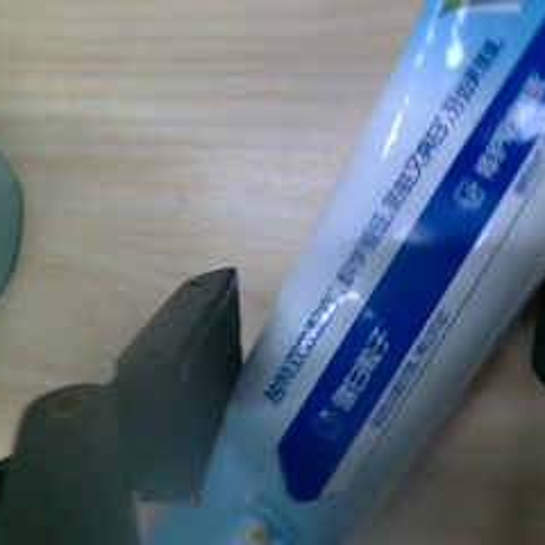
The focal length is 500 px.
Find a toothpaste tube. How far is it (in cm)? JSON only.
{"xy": [537, 82], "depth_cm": 8.8}
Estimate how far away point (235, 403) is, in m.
0.081
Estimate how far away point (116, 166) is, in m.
0.132
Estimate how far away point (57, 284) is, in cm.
13.6
